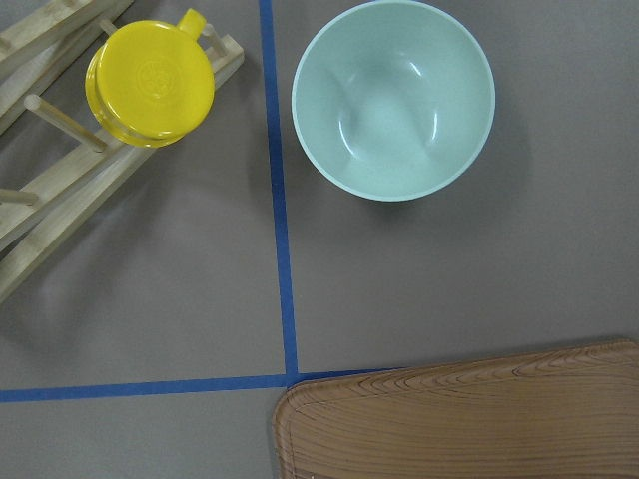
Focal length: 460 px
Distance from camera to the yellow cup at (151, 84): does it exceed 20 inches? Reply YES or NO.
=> NO
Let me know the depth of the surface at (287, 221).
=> around 36.4 centimetres
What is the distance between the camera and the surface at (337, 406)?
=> around 34.8 centimetres
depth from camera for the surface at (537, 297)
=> around 35.3 centimetres
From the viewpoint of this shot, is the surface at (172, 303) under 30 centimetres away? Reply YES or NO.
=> NO
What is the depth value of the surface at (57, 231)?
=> around 35.8 centimetres
